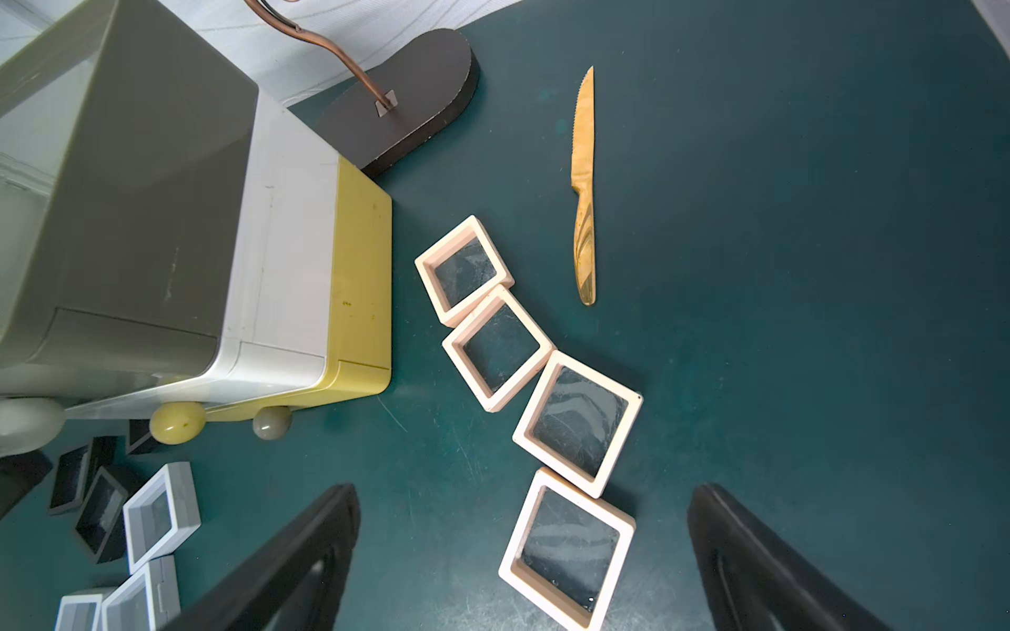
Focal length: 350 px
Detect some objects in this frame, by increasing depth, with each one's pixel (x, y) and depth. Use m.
white square frame: [500, 297]; 0.297 m
white square frame: [471, 228]; 0.327 m
gold knife: [583, 132]; 0.332 m
white square frame: [157, 578]; 0.337 m
white square frame: [175, 479]; 0.363 m
black square frame: [99, 527]; 0.380 m
black square frame: [140, 440]; 0.392 m
black lamp: [409, 98]; 0.399 m

